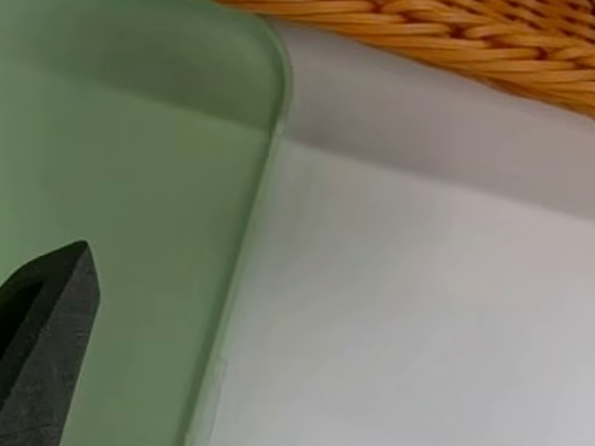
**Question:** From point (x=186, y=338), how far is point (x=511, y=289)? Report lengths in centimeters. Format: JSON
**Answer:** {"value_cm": 11.9}

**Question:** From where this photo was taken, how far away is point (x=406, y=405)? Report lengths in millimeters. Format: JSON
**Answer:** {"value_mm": 325}

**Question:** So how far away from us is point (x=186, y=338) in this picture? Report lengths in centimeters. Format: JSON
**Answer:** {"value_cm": 32.8}

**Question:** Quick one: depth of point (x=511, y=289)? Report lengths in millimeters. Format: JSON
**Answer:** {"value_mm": 338}

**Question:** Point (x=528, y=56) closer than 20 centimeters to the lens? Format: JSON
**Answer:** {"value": false}

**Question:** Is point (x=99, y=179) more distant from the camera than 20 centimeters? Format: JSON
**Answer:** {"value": true}

